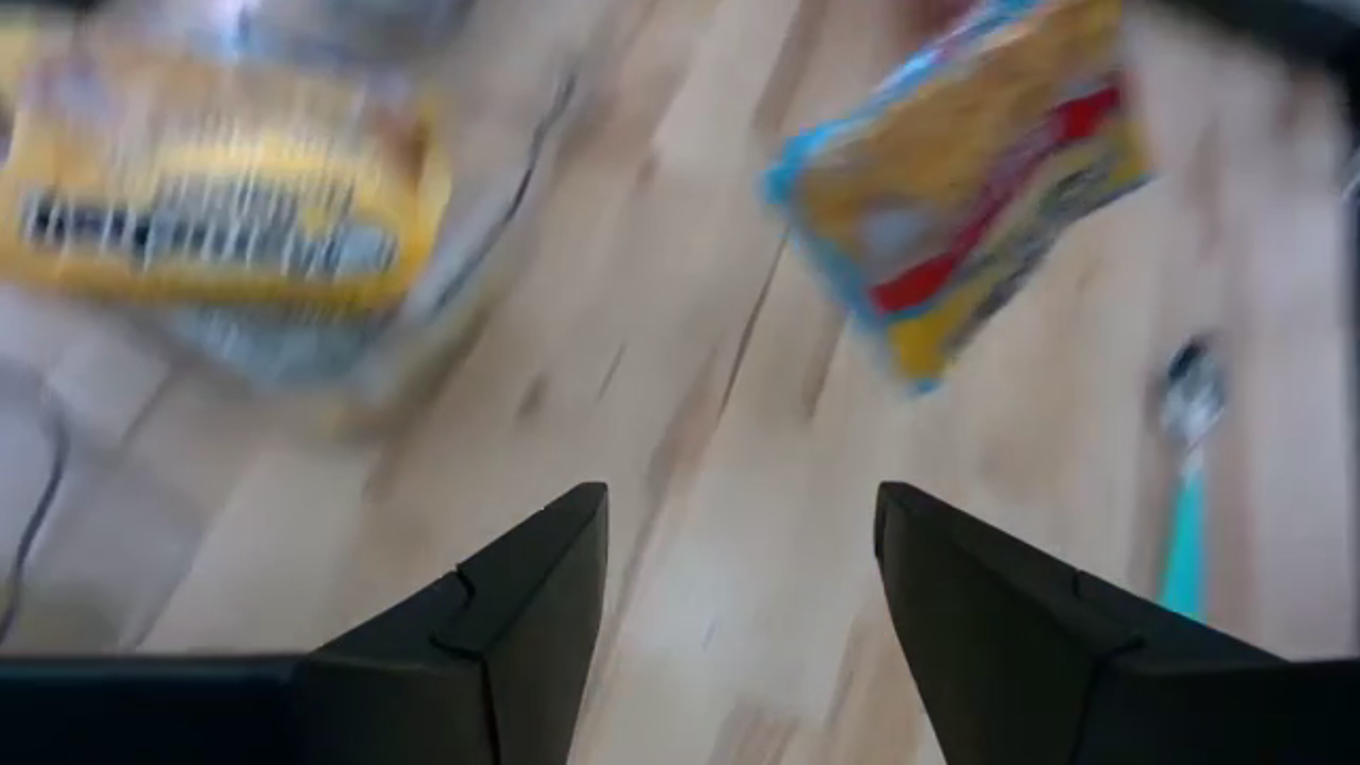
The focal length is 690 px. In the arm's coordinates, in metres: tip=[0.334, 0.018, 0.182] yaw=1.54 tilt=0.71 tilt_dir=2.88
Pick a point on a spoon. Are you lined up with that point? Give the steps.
Spoon: pixel (1193, 385)
Where the gripper would land if it went straight down: (621, 587)
Offset right in the picture ~ 0.323 m
Offset up in the picture ~ 0.113 m
Picture right, in the arm's axes = (cos(yaw), sin(yaw)) = (cos(1.54), sin(1.54)) = (0.031, 1.000)
Picture up, in the arm's axes = (-sin(yaw), cos(yaw)) = (-1.000, 0.031)
Move = offset right * picture right + offset up * picture up = 0.323 * (0.031, 1.000) + 0.113 * (-1.000, 0.031) = (-0.103, 0.327) m
Target = tip + move = (0.334, 0.018) + (-0.103, 0.327) = (0.231, 0.345) m
Length of the move = sqrt((-0.103)**2 + 0.327**2) = 0.343 m
Lined up (within 0.02 m)? 0.343 >= 0.02, so no
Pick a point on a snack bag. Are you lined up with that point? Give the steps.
Snack bag: pixel (931, 190)
Where the gripper would land if it went straight down: (621, 587)
Offset right in the picture ~ 0.067 m
Offset up in the picture ~ 0.097 m
Picture right, in the arm's axes = (cos(yaw), sin(yaw)) = (cos(1.54), sin(1.54)) = (0.031, 1.000)
Picture up, in the arm's axes = (-sin(yaw), cos(yaw)) = (-1.000, 0.031)
Move = offset right * picture right + offset up * picture up = 0.067 * (0.031, 1.000) + 0.097 * (-1.000, 0.031) = (-0.095, 0.070) m
Target = tip + move = (0.334, 0.018) + (-0.095, 0.070) = (0.239, 0.088) m
Length of the move = sqrt((-0.095)**2 + 0.070**2) = 0.118 m
Lined up (within 0.02 m)? 0.118 >= 0.02, so no
